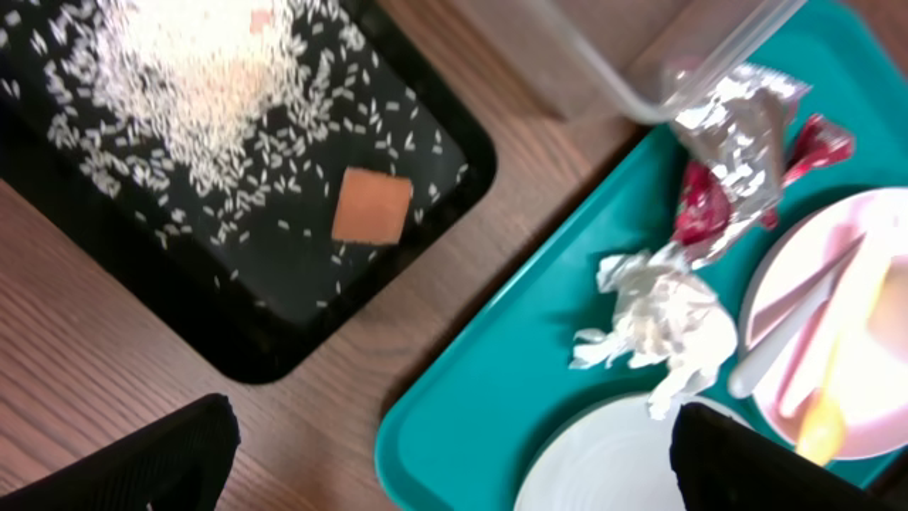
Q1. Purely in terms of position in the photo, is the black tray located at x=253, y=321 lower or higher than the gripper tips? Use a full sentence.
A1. The black tray located at x=253, y=321 is higher in the photo.

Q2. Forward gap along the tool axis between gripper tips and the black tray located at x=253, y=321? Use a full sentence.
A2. To be level with the black tray, the gripper must still advance 6.2 inches.

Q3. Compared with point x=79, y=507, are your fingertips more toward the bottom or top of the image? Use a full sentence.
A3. The fingertips are nearer the top of the image than point x=79, y=507.

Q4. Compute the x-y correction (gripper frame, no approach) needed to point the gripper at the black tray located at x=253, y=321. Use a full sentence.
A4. In the tool frame, pointing the fingers straight at the black tray located at x=253, y=321 calls for a shift of 4.7 inches to the left and 3.3 inches down.

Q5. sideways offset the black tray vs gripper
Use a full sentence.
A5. The arm's lateral step to align the jaws with the black tray is 4.7 inches to the left.

